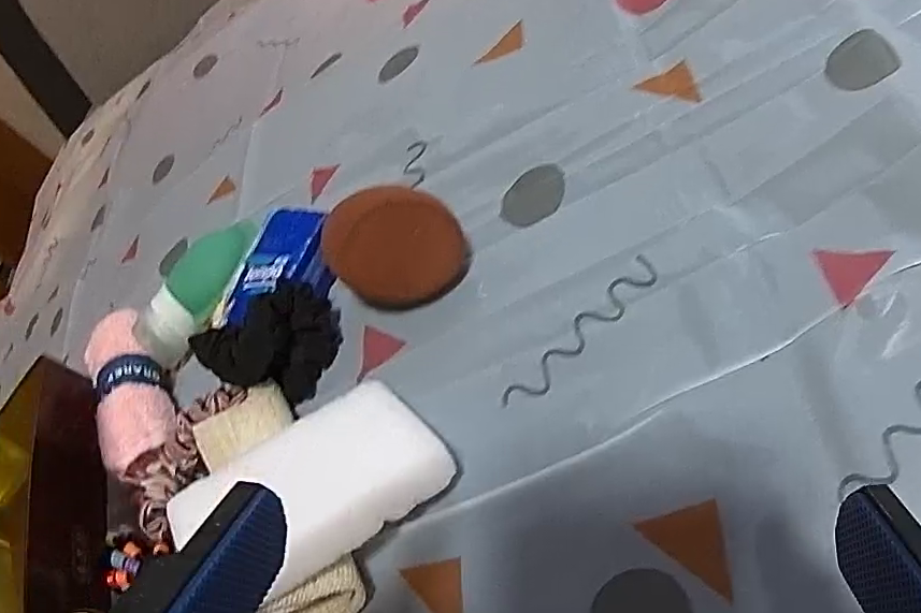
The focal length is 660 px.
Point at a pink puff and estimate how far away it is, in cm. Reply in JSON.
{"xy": [137, 413], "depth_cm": 28.0}
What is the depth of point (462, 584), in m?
0.198
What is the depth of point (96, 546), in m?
0.278
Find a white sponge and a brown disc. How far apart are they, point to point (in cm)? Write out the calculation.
White sponge: pixel (358, 462), depth ≈ 20.4 cm
Brown disc: pixel (393, 244), depth ≈ 24.8 cm
Difference across the image ≈ 7.4 cm
Depth difference = 24.8 - 20.4 = 4.4 cm
Total distance = √(difference across the image² + depth difference²) = √(7.4² + 4.4²) = 8.6 cm
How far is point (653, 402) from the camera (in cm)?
20.1
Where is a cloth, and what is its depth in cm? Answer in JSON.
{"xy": [860, 113], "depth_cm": 21.2}
